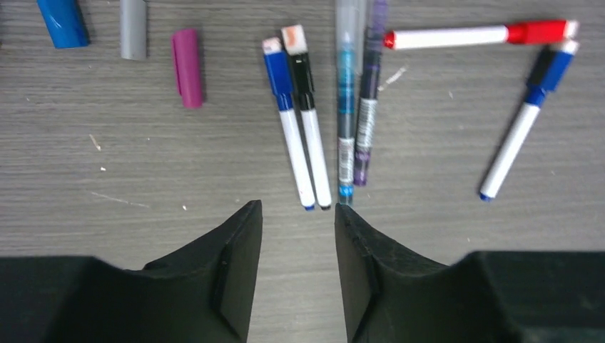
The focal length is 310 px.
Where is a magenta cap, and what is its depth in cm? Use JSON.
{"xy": [185, 57], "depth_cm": 16.6}
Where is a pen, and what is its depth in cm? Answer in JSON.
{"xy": [276, 61], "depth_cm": 16.9}
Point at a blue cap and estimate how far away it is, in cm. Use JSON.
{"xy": [61, 16], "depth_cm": 15.0}
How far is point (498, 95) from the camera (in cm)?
20.1
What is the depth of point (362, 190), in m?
0.219
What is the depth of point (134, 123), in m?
0.187
